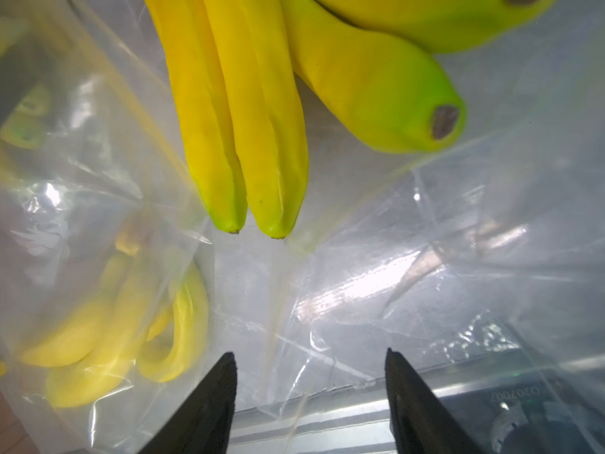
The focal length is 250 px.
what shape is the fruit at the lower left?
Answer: long and curved
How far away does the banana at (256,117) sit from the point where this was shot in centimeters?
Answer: 10.8 cm
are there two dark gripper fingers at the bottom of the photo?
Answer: yes, two black fingers poke up from the bottom edge.
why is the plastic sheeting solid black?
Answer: it isn't black, the plastic is clear and see-through.
